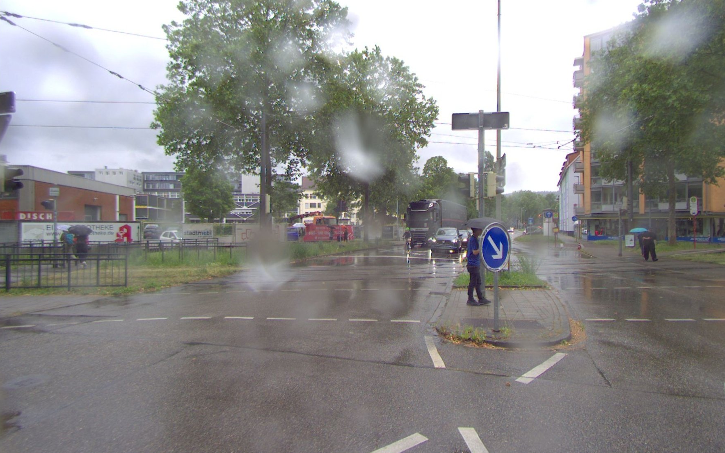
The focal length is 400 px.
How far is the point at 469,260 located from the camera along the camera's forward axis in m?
5.84

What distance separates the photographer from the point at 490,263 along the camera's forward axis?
5.86 meters

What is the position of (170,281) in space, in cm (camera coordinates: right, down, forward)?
(-572, 155, 1187)

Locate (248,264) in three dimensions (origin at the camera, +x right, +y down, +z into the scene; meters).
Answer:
(-4.72, 1.50, 16.52)

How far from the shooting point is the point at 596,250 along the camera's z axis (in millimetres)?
25900

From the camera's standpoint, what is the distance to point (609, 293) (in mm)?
25320

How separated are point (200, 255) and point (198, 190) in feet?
121

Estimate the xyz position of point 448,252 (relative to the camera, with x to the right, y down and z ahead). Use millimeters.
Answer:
(1253, 357, 5942)

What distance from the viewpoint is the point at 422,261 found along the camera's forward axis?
5967mm

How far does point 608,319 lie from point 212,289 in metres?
23.3

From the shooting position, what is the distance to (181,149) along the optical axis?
2464 cm

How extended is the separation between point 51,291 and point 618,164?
39648mm

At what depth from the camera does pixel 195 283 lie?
567 inches

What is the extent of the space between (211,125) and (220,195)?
3541cm

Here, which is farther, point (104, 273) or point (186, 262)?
point (186, 262)

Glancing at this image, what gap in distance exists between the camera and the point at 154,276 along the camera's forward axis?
12681 mm

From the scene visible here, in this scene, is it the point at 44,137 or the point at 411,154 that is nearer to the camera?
the point at 44,137

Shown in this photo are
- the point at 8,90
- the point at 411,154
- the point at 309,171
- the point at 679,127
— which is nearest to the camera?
the point at 8,90

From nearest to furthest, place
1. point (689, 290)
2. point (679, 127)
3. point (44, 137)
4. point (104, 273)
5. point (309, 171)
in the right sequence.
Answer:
point (689, 290), point (104, 273), point (44, 137), point (679, 127), point (309, 171)

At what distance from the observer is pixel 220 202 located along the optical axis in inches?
2079

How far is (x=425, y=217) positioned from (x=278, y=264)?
1408 cm

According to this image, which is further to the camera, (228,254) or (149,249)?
(149,249)

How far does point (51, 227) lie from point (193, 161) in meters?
8.22
